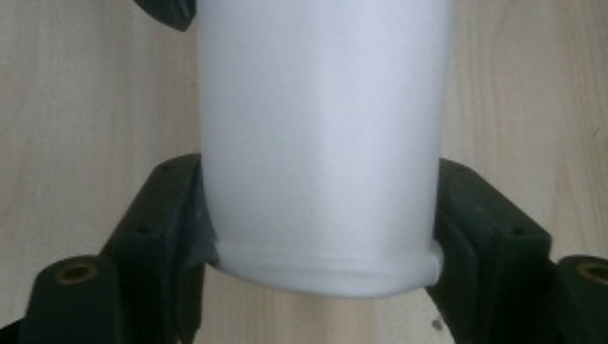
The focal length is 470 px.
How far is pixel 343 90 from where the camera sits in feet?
0.216

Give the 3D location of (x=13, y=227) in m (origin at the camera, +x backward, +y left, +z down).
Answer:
(-0.152, 0.099, 0.019)

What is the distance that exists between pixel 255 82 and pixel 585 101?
149mm

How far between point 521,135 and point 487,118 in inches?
0.52

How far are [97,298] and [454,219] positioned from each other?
56mm

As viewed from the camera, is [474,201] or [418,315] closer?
[474,201]

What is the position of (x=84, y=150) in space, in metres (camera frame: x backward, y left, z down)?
(-0.155, 0.076, -0.007)

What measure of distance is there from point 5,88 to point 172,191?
116 millimetres

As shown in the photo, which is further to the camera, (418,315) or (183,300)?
(418,315)

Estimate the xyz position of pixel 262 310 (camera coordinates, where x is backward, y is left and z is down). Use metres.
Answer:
(-0.158, 0.014, 0.047)

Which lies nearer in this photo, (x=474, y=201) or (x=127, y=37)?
(x=474, y=201)

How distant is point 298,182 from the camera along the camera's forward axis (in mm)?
68

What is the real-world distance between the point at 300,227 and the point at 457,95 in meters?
0.119

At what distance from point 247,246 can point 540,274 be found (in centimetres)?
4.4

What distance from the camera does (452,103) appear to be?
16.8 cm

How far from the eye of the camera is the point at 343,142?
0.220 ft

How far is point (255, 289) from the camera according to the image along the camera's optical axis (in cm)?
15.8

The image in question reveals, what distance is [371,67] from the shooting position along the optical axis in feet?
0.218

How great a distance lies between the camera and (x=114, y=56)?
0.158 m

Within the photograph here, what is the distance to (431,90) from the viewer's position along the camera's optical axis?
2.93 inches

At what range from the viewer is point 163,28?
0.160 metres
